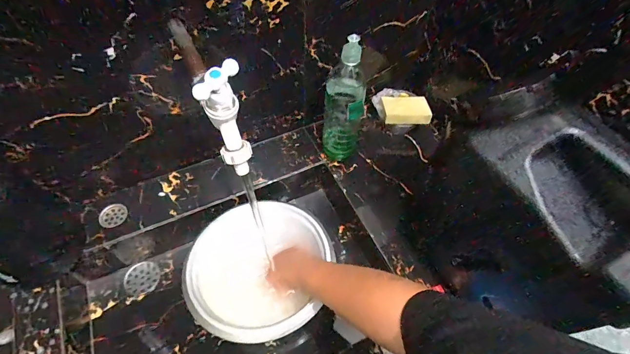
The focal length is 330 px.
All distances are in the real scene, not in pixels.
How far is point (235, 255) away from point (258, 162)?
211mm

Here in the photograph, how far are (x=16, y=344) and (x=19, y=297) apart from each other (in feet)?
0.248

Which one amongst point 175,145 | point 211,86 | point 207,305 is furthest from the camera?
point 175,145

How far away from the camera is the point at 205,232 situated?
61.0 cm

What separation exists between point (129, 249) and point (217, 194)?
8.72 inches

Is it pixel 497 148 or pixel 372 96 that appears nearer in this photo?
pixel 497 148

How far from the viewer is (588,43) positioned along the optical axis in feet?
1.393

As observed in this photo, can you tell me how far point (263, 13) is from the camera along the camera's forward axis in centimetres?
51.8

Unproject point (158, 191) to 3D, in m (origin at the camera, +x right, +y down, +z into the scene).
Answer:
(-0.317, 0.030, 0.677)

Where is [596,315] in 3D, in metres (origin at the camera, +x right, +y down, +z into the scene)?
(0.292, 0.143, 0.347)

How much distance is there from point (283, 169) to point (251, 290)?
0.264 meters

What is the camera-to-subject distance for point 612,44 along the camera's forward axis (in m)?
0.401

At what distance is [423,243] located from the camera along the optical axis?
23.48 inches

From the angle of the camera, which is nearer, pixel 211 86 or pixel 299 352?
pixel 211 86

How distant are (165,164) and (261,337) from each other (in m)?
0.401

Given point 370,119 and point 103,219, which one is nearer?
point 103,219

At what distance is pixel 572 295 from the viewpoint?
1.196 feet

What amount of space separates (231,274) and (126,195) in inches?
10.97

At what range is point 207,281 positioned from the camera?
22.34 inches

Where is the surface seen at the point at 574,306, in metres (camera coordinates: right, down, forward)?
(0.286, 0.143, 0.368)

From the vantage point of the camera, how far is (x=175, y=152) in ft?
2.288

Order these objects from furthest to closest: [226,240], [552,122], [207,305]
1. [226,240]
2. [207,305]
3. [552,122]

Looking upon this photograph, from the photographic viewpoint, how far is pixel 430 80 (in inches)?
30.40
